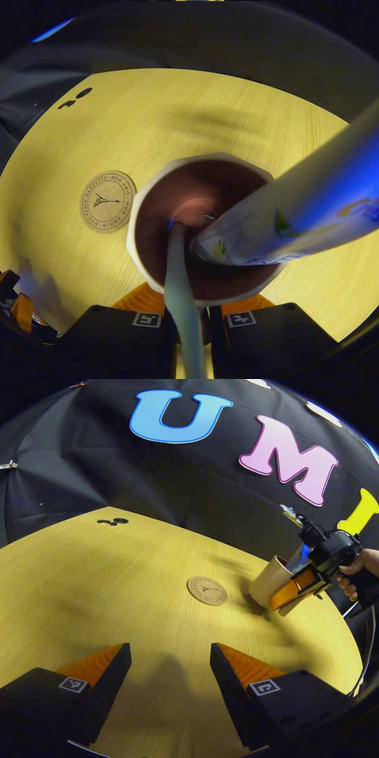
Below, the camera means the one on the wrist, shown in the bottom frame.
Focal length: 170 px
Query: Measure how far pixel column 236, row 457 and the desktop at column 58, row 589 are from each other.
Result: 604 millimetres
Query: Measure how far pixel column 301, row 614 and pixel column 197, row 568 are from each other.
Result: 321 millimetres
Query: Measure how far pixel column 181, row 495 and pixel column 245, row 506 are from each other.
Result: 228 millimetres
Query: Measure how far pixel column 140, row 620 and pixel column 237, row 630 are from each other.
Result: 160 millimetres
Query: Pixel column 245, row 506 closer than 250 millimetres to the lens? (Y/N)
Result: N
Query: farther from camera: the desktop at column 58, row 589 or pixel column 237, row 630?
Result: pixel column 237, row 630
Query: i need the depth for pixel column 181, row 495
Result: 549 millimetres
